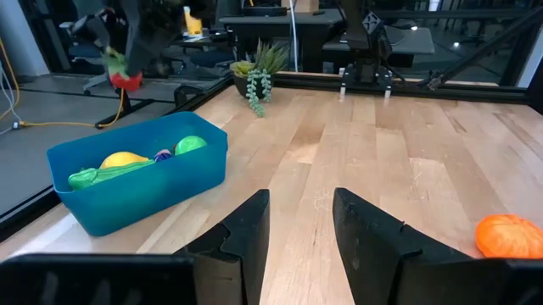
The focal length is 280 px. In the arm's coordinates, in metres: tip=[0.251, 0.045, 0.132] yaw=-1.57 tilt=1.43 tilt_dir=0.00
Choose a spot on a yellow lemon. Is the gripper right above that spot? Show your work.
Yellow lemon: pixel (121, 158)
Going straight down, the gripper lands: below the picture
Gap right in the picture ~ -0.204 m
Gap up in the picture ~ 0.218 m
Picture right, in the arm's axes = (cos(yaw), sin(yaw)) = (cos(-1.57), sin(-1.57)) = (0.001, -1.000)
Picture up, in the arm's axes = (-sin(yaw), cos(yaw)) = (1.000, 0.001)
Move = gap right * picture right + gap up * picture up = -0.204 * (0.001, -1.000) + 0.218 * (1.000, 0.001) = (0.218, 0.204) m
Goal = tip + move = (0.251, 0.045) + (0.218, 0.204) = (0.469, 0.249) m
Length of the move = sqrt(0.218**2 + 0.204**2) = 0.299 m
Lined up (within 0.02 m)? 0.299 >= 0.02, so no
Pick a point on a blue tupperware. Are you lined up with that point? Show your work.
Blue tupperware: pixel (110, 204)
Going straight down, the gripper lands: below the picture
Gap right in the picture ~ -0.176 m
Gap up in the picture ~ 0.134 m
Picture right, in the arm's axes = (cos(yaw), sin(yaw)) = (cos(-1.57), sin(-1.57)) = (0.001, -1.000)
Picture up, in the arm's axes = (-sin(yaw), cos(yaw)) = (1.000, 0.001)
Move = gap right * picture right + gap up * picture up = -0.176 * (0.001, -1.000) + 0.134 * (1.000, 0.001) = (0.134, 0.176) m
Goal = tip + move = (0.251, 0.045) + (0.134, 0.176) = (0.385, 0.221) m
Length of the move = sqrt(0.134**2 + 0.176**2) = 0.221 m
Lined up (within 0.02 m)? 0.221 >= 0.02, so no
